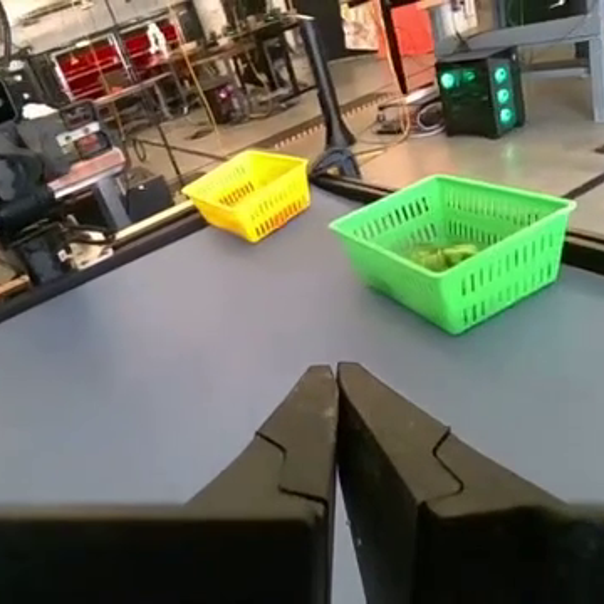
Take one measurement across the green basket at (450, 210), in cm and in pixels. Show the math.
Real size ≈ 13.9 cm
Opposite edges: (375, 288), (555, 198)
Size in the image = √((555 - 375)² + (288 - 198)²) = 201 px
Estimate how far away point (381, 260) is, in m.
0.392
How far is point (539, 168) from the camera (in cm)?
270.0
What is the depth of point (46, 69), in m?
3.634
